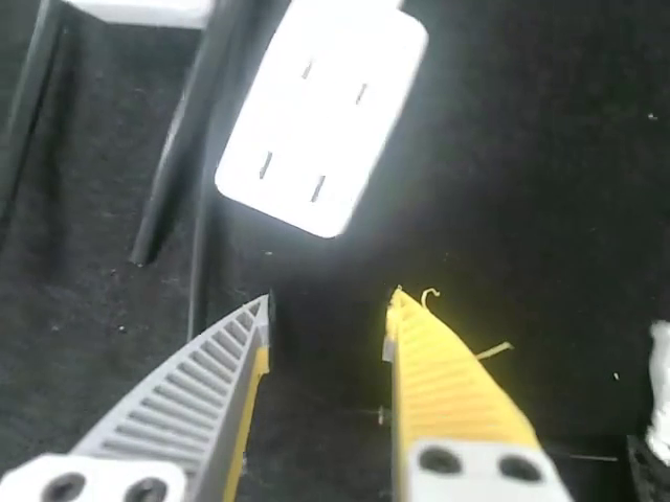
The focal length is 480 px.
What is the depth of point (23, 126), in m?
0.116
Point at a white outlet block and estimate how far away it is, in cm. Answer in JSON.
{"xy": [319, 116], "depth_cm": 9.8}
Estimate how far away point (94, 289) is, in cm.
12.6
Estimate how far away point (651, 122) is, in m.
0.124
